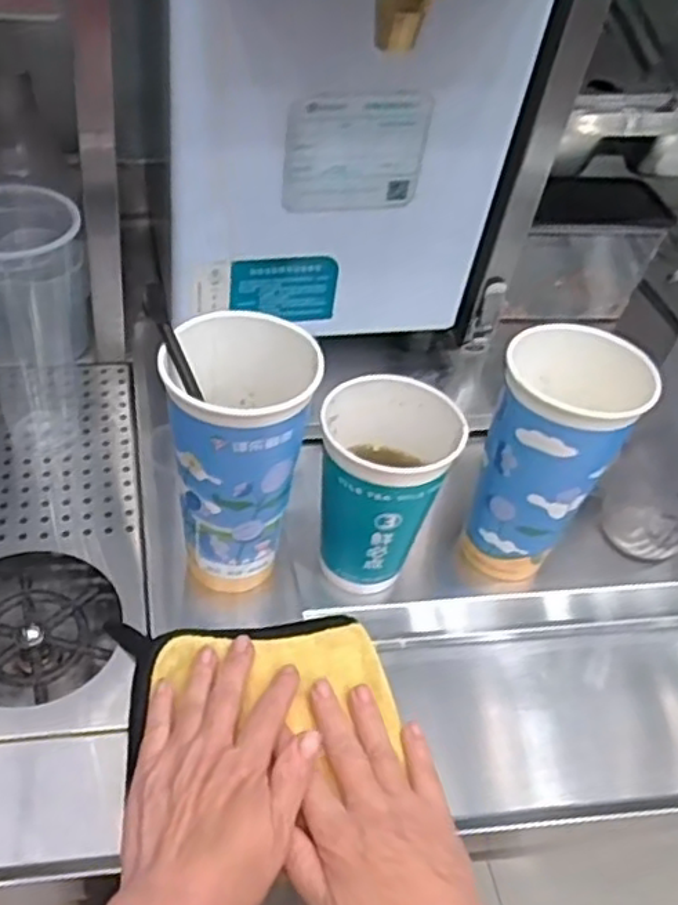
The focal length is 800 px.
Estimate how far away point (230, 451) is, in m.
0.460
